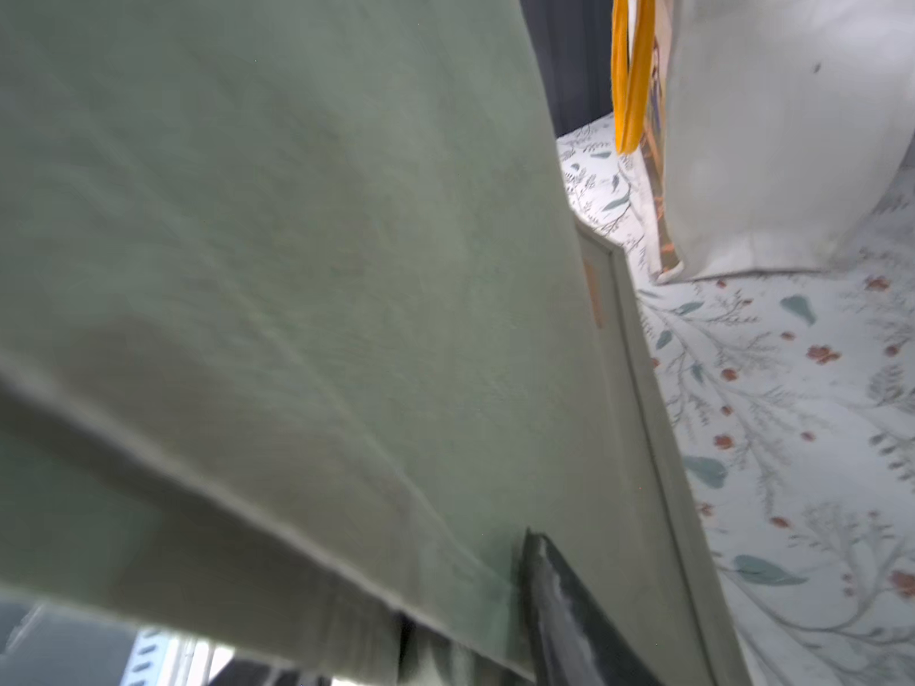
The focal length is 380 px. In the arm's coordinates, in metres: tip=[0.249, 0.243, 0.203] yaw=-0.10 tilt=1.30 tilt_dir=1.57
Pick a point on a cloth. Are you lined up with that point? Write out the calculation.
Cloth: at (830, 379)
Where the gripper would land, going straight down: (551, 681)
Offset right in the image ~ 0.226 m
Offset up in the image ~ 0.145 m
Image right, in the arm's axes = (cos(yaw), sin(yaw)) = (cos(-0.10), sin(-0.10)) = (0.995, -0.100)
Image up, in the arm's axes = (-sin(yaw), cos(yaw)) = (0.100, 0.995)
Move = offset right * image right + offset up * image up = 0.226 * (0.995, -0.100) + 0.145 * (0.100, 0.995) = (0.239, 0.122) m
Target = tip + move = (0.249, 0.243) + (0.239, 0.122) = (0.488, 0.365) m
Length of the move = sqrt(0.239**2 + 0.122**2) = 0.268 m
Lined up (within 0.02 m)? 0.268 >= 0.02, so no
